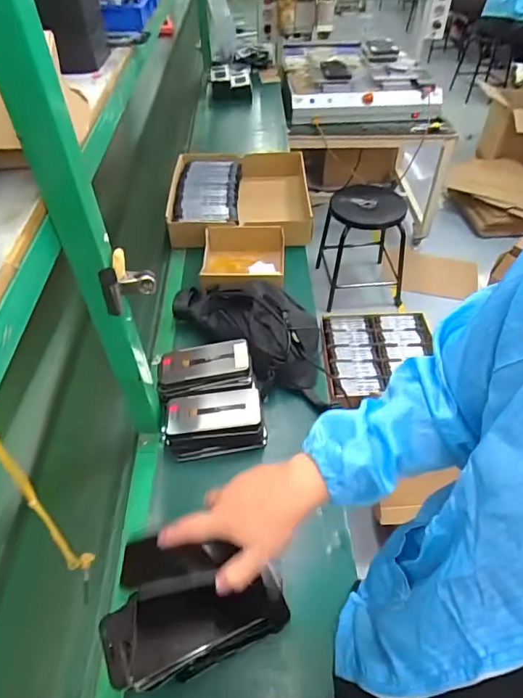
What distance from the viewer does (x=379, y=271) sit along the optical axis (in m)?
2.316

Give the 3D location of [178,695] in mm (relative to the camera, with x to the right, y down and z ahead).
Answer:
(-102, 425, 569)

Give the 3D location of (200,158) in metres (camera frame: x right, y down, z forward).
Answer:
(-0.183, -0.571, 1.372)

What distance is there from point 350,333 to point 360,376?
19.4cm

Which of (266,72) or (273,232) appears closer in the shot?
(273,232)

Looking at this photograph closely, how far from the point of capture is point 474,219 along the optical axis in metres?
2.602

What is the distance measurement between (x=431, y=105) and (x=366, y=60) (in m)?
0.439

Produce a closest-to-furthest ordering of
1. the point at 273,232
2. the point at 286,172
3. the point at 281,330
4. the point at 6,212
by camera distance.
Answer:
the point at 6,212
the point at 281,330
the point at 273,232
the point at 286,172

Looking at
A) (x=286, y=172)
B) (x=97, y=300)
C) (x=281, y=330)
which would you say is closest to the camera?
(x=97, y=300)

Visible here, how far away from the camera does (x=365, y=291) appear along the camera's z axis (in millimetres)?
2184

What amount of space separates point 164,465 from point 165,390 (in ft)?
0.419

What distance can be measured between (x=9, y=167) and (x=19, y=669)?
0.617 m

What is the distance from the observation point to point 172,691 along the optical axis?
1.873 feet

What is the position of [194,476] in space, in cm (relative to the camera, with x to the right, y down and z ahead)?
(-11.5, 21.6, 78.5)

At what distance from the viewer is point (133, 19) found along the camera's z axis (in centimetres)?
86.5

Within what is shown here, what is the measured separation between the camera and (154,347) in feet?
3.449

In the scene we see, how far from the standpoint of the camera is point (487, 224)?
8.391ft

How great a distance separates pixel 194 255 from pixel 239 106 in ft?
3.446

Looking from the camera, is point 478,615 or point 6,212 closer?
point 478,615

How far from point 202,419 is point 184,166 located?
0.856m

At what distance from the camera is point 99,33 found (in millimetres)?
758

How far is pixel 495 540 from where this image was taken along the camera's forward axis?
0.907 ft

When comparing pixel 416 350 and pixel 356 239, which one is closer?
pixel 416 350
